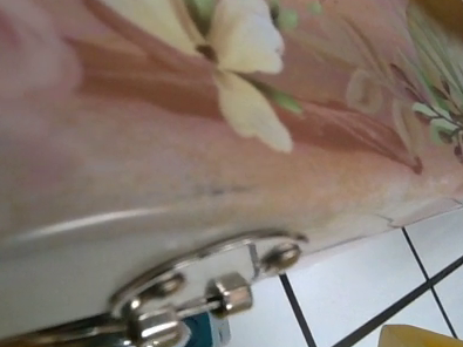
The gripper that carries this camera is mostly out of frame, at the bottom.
You're looking through the wrist camera. How would you move to aim straight at the pink tin box seen at (156,69)?
[a] left by 8 millimetres, up by 62 millimetres
[b] left by 8 millimetres, down by 62 millimetres
[a] left by 8 millimetres, up by 62 millimetres
